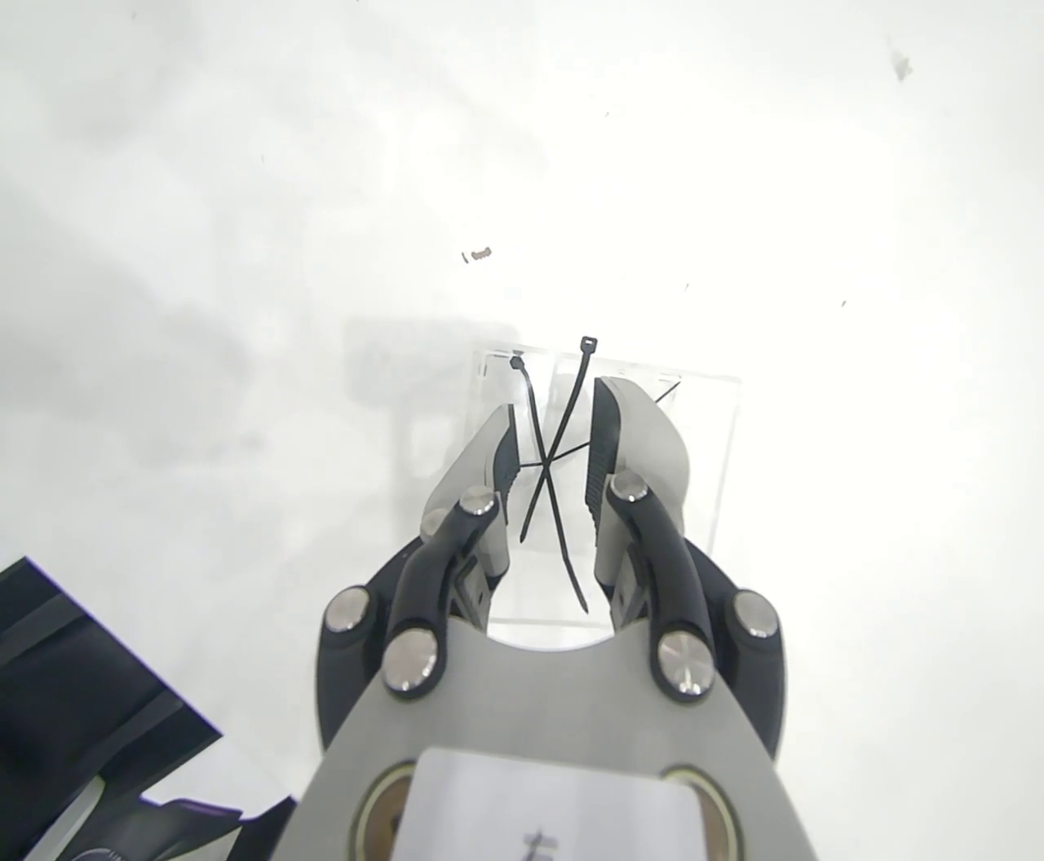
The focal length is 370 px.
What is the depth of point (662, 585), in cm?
6.7
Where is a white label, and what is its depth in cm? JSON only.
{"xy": [563, 808], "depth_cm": 4.3}
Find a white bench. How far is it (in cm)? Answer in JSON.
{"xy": [245, 203], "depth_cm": 13.8}
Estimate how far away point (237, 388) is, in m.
0.145
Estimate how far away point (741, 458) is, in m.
0.172
